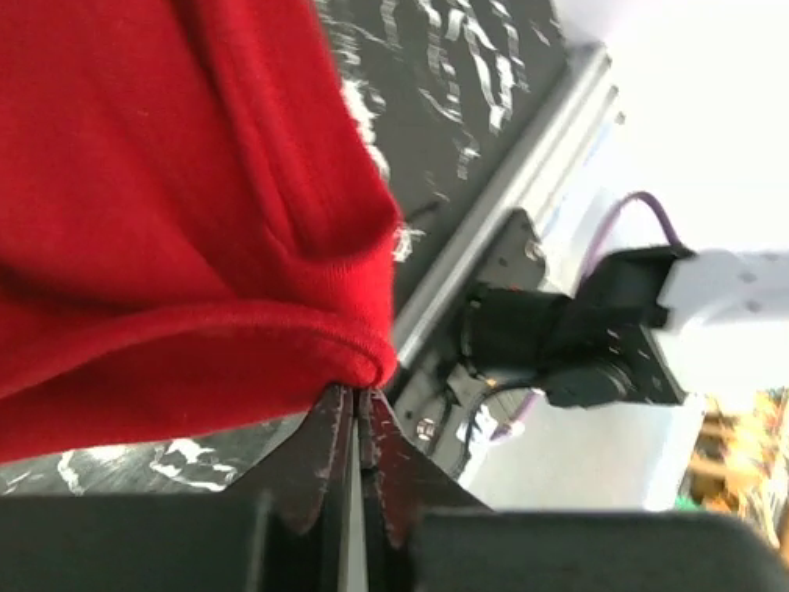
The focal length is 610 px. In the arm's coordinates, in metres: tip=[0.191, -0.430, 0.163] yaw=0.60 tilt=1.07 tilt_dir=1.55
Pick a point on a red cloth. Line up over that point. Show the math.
Red cloth: at (132, 211)
Spot straight below the gripper: (97, 348)
Gap right in the picture ≈ -0.027 m, ignoring height (the point only appears right of the landing spot because of the viewpoint)
Gap up in the picture ≈ 0.047 m
Picture right, in the arm's axes = (cos(yaw), sin(yaw)) = (cos(0.60), sin(0.60)) = (0.825, 0.565)
Picture up, in the arm's axes = (-sin(yaw), cos(yaw)) = (-0.565, 0.825)
Move = gap right × picture right + gap up × picture up = -0.027 × (0.825, 0.565) + 0.047 × (-0.565, 0.825) = (-0.049, 0.024) m
Goal = tip + move = (0.191, -0.430) + (-0.049, 0.024) = (0.142, -0.406) m
Length of the move = √((-0.049)² + 0.024²) = 0.055 m
Lined up already (within 0.02 m)? 0.055 ≥ 0.02, so no
